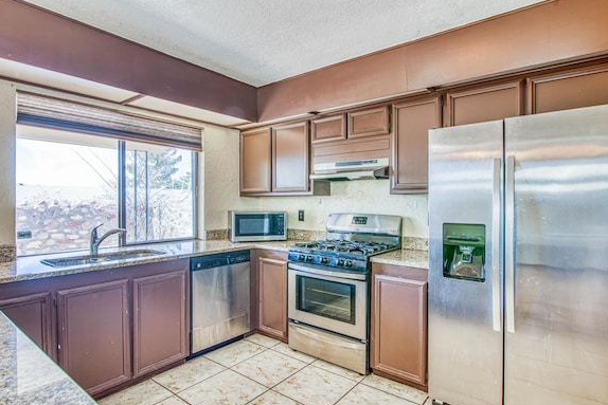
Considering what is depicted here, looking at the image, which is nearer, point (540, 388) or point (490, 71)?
point (540, 388)

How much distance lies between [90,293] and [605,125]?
305 centimetres

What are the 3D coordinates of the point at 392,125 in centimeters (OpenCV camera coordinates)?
(71, -62, 280)

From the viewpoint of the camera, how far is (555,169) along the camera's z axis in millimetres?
1790

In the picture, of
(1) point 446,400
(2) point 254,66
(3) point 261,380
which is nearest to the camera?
(1) point 446,400

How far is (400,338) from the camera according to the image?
243 cm

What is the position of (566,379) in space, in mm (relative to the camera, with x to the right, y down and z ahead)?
(1340, 904, 1758)

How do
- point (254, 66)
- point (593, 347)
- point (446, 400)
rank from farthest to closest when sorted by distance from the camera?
point (254, 66) > point (446, 400) > point (593, 347)

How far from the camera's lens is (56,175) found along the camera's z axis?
2.75 meters

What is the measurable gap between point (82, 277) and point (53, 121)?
1257mm

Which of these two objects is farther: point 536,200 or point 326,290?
point 326,290

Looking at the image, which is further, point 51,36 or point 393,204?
point 393,204

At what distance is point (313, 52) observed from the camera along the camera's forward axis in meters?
2.75

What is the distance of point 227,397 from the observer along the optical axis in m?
2.32

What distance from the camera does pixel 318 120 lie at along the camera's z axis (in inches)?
129

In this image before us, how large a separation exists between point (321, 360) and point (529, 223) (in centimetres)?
188

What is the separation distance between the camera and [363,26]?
2355 mm

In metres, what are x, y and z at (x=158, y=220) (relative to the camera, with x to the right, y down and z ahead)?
(-1.42, 0.18, 3.38)

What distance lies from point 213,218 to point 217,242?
366 mm

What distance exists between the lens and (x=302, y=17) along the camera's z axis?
222cm

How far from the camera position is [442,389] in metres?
2.13

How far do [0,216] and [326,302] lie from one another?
2.40 meters

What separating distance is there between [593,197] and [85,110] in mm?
3408
